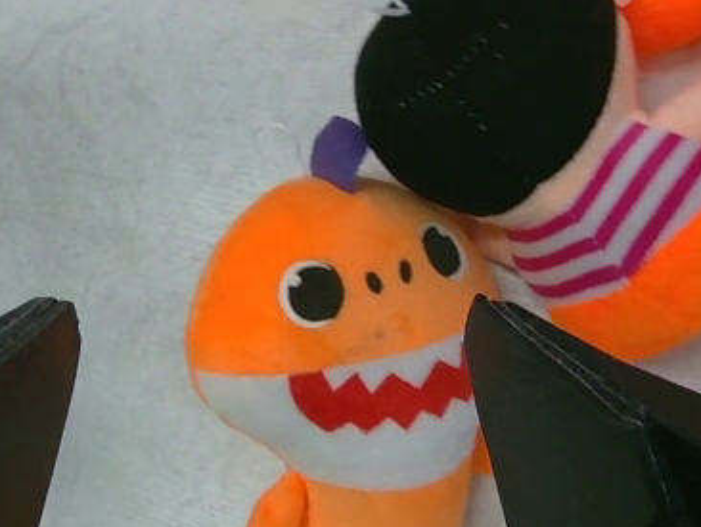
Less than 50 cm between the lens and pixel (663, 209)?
yes

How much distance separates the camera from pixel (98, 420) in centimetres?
38.6 cm from the camera.

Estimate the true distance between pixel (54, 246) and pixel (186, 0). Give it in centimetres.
Roughly 15.5 cm in a straight line.

